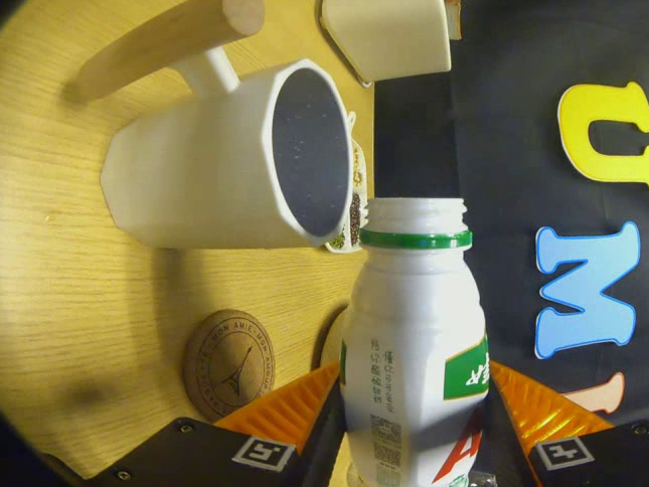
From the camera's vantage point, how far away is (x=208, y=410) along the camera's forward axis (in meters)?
0.144

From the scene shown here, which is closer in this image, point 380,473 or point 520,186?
point 380,473

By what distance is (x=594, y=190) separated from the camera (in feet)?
1.760

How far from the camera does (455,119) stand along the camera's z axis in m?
0.643

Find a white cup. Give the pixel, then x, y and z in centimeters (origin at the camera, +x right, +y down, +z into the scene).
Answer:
[225, 158], at (-2.7, -2.5, 8.3)

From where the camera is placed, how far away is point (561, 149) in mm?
559

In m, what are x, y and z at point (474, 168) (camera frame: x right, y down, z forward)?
(0.314, -0.187, 0.636)

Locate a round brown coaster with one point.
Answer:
(229, 364)

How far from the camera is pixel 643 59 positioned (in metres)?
0.425

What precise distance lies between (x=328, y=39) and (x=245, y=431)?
0.472m

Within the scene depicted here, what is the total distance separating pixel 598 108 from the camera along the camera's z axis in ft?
1.676

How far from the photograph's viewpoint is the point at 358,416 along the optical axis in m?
0.108

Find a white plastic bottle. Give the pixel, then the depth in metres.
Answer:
(413,334), 0.092 metres

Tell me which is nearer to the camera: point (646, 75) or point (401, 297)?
point (401, 297)

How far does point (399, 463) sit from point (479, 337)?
2.63 inches

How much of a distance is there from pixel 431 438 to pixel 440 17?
455 millimetres

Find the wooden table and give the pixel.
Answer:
[38, 264]

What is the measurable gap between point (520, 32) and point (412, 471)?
964mm

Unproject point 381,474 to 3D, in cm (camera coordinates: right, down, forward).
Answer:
(1.5, 11.3, 10.7)

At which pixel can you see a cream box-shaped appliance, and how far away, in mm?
(387, 22), 316 mm

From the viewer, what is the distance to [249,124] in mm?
79

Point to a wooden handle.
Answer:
[169,38]
